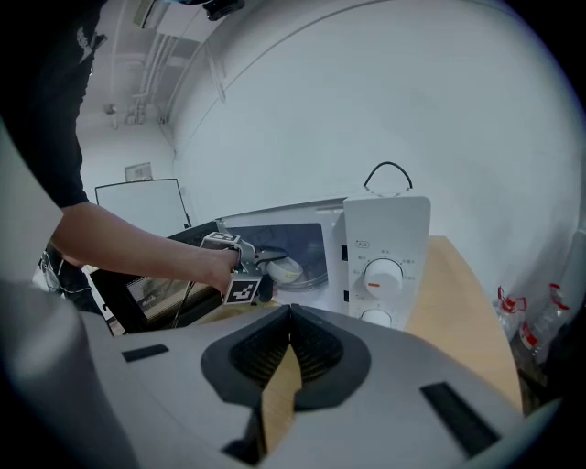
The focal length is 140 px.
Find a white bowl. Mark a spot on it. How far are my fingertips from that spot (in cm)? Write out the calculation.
Where the fingertips would meet: at (283, 299), depth ≈ 10.7 cm
White bowl: at (286, 271), depth ≈ 29.7 cm
Forward = object depth − fingertip depth = 29.7 − 10.7 = 19.0 cm
Right of the fingertips ≈ -0.6 cm
Down from the fingertips ≈ 2.9 cm
Distance = √(forward² + right² + down²) = √(19.0² + (-0.6)² + 2.9²) = 19.2 cm
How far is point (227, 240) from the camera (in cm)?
25.4
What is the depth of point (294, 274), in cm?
30.3
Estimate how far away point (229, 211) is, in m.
1.266
